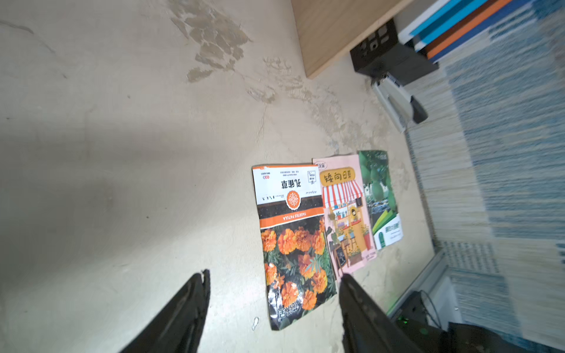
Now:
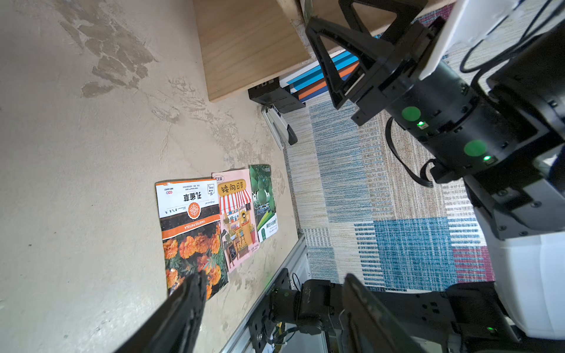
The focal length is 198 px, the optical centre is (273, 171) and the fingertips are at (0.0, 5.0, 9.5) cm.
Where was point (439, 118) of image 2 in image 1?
out of view
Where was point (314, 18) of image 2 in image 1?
out of view
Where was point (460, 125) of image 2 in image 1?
out of view
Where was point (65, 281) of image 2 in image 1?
[173, 256]
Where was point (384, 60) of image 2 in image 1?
out of view
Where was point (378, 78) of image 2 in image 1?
out of view
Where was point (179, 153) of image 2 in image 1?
[276, 135]
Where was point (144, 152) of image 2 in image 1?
[241, 134]
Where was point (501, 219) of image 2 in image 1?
out of view
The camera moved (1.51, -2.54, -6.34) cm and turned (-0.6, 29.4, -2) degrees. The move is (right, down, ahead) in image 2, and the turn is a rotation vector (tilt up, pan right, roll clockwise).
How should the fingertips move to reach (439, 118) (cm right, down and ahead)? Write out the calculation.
Same point in image 1: out of view, so can't triangulate
Depth by eye: about 17.3 cm
Right of the camera: about 14.6 cm
Down from the camera: about -4.4 cm
From the fingertips = (right, down, depth) - fingertips = (14.6, -4.4, 17.3) - (0.0, 5.0, 9.5) = (14.6, -9.4, 7.8) cm
Would the fingertips close on that exact spot? no
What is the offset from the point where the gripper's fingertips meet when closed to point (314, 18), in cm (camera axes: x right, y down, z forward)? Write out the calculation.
Same point in image 1: out of view, so can't triangulate
Depth by eye: about 17.7 cm
Right of the camera: about 3.7 cm
Down from the camera: about -12.9 cm
From the fingertips = (right, down, depth) - fingertips = (3.7, -12.9, 17.7) - (0.0, 5.0, 9.5) = (3.7, -17.9, 8.2) cm
Would the fingertips close on that exact spot? no
